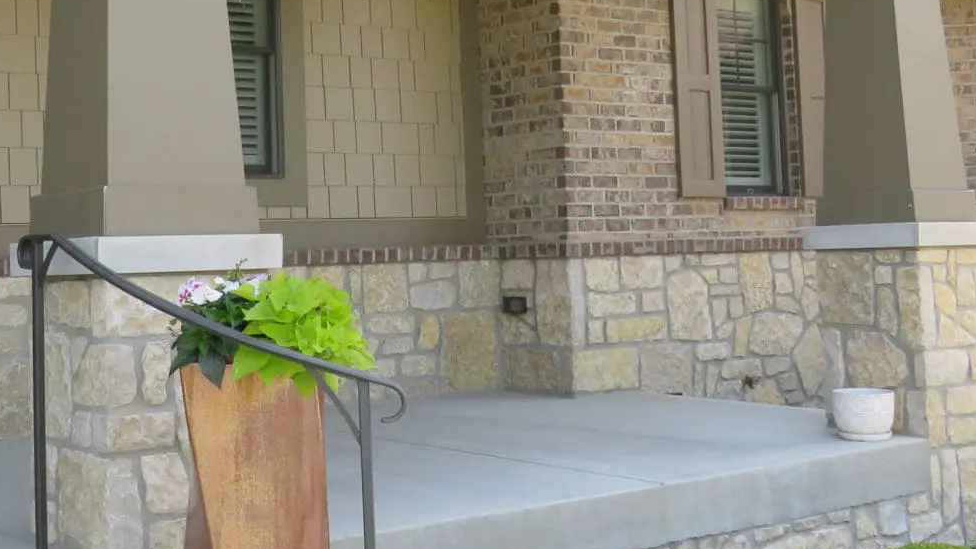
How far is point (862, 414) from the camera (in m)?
5.938
